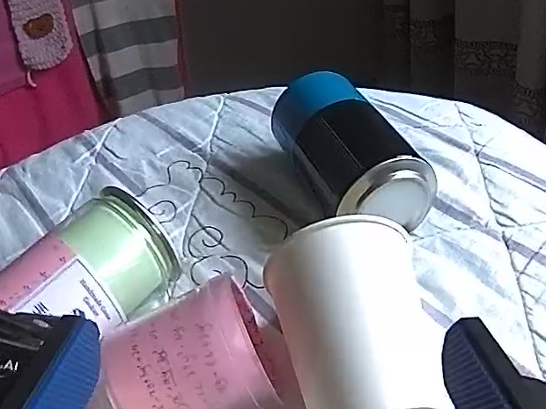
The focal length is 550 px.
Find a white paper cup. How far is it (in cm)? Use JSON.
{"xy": [344, 290], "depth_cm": 21.4}
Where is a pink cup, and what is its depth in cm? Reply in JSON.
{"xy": [178, 370], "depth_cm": 21.1}
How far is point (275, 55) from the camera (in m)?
1.427
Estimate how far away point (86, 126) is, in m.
1.102
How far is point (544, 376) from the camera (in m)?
0.224
